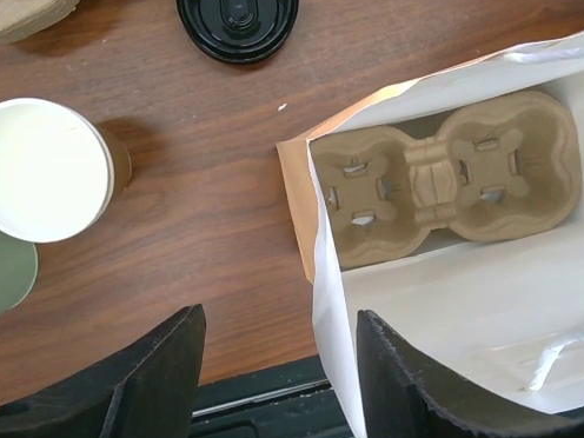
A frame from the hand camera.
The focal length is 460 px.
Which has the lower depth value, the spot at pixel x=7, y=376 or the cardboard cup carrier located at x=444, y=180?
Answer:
the cardboard cup carrier located at x=444, y=180
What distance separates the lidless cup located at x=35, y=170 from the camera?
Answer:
Estimated at 29 centimeters.
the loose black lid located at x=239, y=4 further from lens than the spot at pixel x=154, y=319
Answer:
no
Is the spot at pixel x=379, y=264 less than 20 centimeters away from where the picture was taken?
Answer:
no
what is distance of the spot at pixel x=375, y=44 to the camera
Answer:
39 centimeters, roughly.
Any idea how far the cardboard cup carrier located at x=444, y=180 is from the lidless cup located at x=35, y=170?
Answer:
28 centimeters
